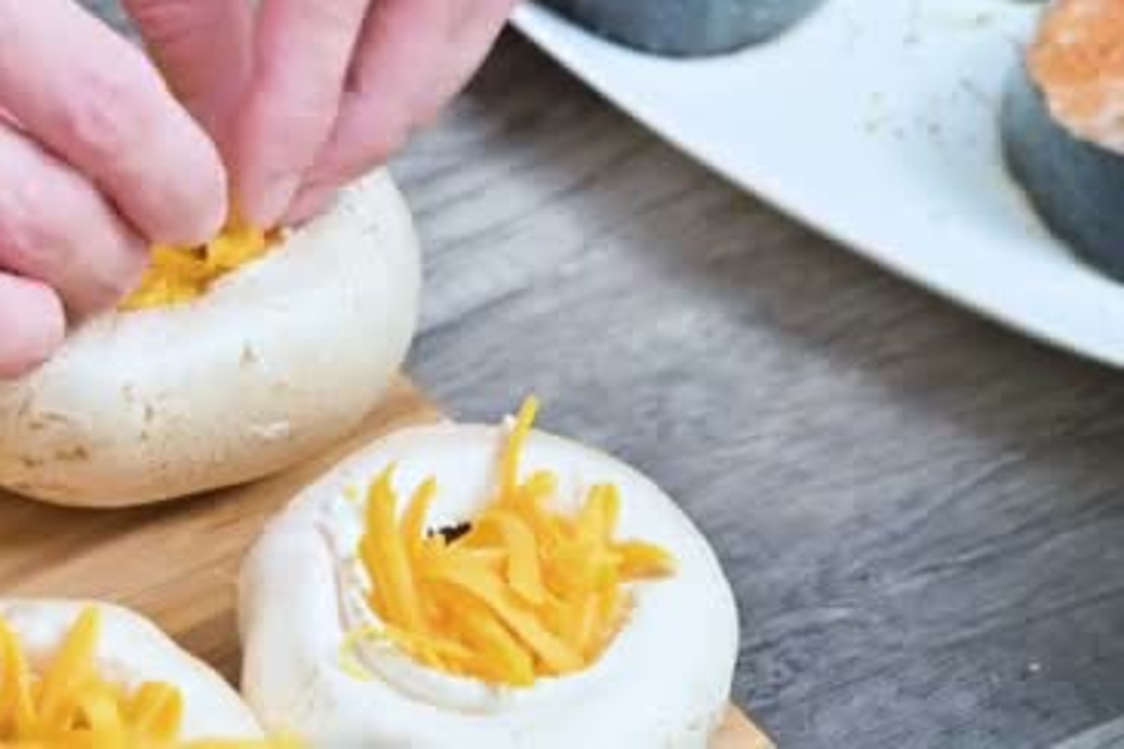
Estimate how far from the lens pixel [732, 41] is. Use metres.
About 0.938m
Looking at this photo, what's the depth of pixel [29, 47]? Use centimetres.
About 69.6cm
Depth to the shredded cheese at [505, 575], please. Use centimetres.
About 72.6cm
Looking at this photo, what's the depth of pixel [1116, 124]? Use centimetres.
About 86.9cm
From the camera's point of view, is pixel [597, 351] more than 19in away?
Yes
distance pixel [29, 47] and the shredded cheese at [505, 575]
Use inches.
About 5.0in
